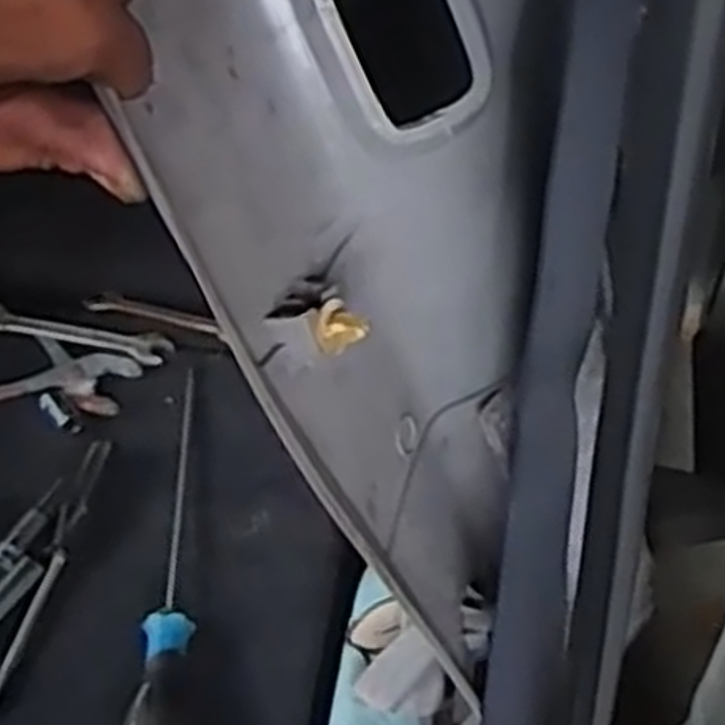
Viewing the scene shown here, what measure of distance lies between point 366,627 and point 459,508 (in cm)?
20.2

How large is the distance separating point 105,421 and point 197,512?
97mm

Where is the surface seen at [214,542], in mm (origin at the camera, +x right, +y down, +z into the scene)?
(-92, 112, 701)

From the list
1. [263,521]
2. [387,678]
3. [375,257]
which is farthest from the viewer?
[263,521]

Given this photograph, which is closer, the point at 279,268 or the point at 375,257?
the point at 279,268

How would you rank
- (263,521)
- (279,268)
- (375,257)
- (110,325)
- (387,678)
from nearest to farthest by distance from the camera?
(279,268) < (375,257) < (387,678) < (263,521) < (110,325)

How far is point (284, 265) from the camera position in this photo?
14.74 inches

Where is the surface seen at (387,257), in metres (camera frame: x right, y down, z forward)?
(0.009, -0.038, 0.413)

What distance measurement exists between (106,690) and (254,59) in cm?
41.1

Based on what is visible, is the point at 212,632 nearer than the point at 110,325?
Yes

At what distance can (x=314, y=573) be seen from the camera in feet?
2.276

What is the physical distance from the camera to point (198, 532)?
27.64 inches

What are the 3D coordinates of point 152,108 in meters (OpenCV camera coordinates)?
(-0.061, -0.074, 0.339)

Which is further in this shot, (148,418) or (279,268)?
(148,418)

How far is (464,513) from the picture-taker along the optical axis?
49.5 cm

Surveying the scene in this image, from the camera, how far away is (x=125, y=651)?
2.161ft

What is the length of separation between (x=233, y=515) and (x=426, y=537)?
278mm

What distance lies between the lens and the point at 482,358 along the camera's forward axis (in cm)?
45.2

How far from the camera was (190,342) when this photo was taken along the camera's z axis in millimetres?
817

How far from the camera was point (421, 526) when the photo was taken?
17.82 inches

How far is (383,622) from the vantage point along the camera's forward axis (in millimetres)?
665

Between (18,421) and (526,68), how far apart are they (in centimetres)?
47.3

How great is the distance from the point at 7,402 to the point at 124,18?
0.514 metres
